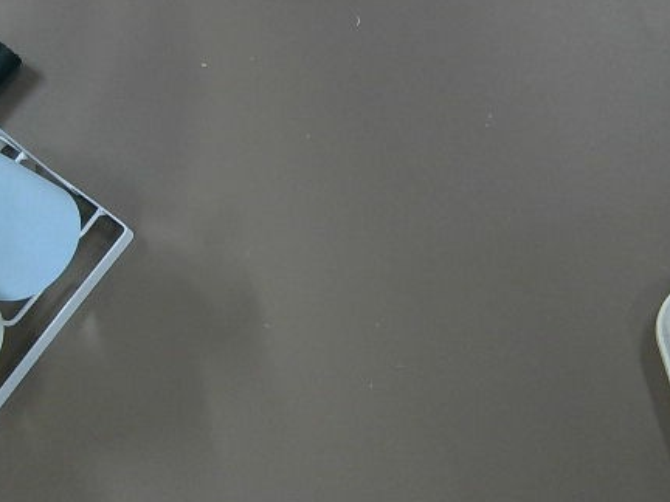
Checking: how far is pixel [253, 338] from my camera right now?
47.6 cm
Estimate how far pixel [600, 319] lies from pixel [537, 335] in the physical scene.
4.1 cm
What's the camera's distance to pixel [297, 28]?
53.8 cm
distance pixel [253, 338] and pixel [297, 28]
23.4 cm
